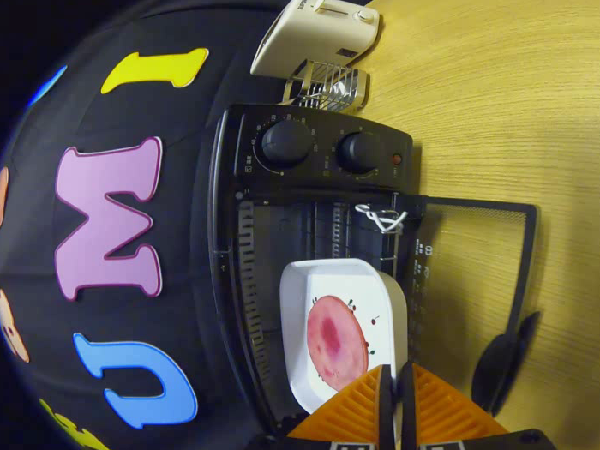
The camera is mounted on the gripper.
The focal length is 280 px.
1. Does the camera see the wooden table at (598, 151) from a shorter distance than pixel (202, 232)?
Yes
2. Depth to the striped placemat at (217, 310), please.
I don't see a striped placemat.
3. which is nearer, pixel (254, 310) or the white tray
Pixel (254, 310)
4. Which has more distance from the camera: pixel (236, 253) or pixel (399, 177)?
Pixel (399, 177)
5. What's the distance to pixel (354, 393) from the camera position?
10.2 cm
